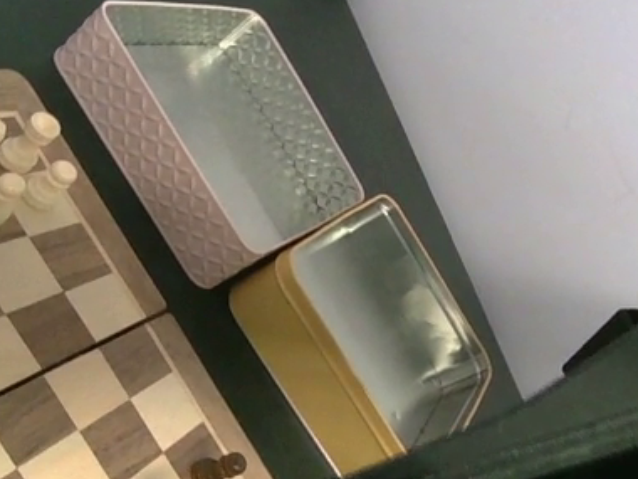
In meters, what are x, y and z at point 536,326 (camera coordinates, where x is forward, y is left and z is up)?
(0.754, -0.258, -0.103)

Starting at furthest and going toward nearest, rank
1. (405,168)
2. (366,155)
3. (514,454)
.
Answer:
(405,168) > (366,155) > (514,454)

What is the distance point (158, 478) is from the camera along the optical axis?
306 millimetres

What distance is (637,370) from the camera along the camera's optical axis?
0.360 feet

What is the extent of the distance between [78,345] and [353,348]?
0.803ft

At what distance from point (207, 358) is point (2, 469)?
0.150 m

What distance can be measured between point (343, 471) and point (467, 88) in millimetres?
540

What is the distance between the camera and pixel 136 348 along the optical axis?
0.332m

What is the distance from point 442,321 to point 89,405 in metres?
0.341

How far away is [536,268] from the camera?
0.756 m

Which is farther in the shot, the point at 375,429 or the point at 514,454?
the point at 375,429

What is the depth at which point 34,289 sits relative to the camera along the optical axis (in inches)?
12.13

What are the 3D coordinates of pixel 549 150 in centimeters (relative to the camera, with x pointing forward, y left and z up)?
(75.3, -26.9, 10.4)

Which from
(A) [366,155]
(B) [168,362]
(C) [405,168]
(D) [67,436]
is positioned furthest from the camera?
(C) [405,168]

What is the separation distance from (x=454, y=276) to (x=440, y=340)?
0.609 ft

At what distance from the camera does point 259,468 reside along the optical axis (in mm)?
354

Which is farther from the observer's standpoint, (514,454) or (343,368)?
(343,368)

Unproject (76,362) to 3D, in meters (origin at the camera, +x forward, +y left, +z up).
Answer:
(0.305, 0.108, -0.055)

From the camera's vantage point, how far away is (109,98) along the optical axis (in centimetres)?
40.8

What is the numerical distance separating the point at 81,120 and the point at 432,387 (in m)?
0.345

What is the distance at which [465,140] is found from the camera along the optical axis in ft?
2.663

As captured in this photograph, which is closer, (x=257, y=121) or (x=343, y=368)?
(x=343, y=368)

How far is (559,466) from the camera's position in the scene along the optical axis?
0.354 ft
